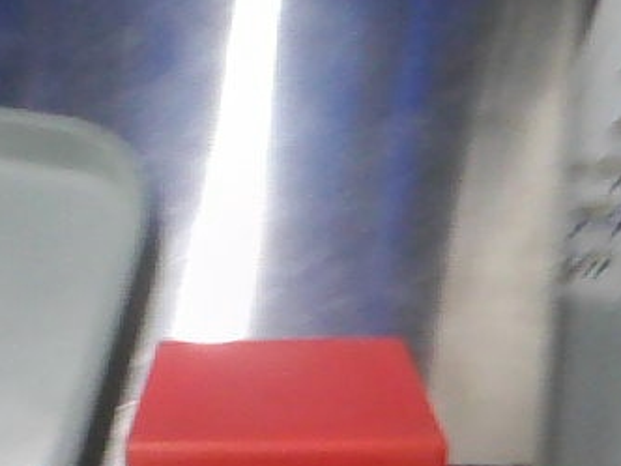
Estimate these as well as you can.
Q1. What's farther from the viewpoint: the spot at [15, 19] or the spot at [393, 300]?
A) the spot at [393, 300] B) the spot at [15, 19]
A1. B)

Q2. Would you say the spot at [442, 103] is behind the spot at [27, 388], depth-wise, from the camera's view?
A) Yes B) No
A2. A)

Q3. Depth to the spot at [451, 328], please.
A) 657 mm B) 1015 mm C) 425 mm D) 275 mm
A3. D)

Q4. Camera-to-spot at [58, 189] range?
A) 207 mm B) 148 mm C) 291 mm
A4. C)

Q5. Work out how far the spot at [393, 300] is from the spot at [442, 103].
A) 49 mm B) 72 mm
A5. B)

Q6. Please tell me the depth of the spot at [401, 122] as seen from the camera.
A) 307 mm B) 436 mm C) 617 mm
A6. A)

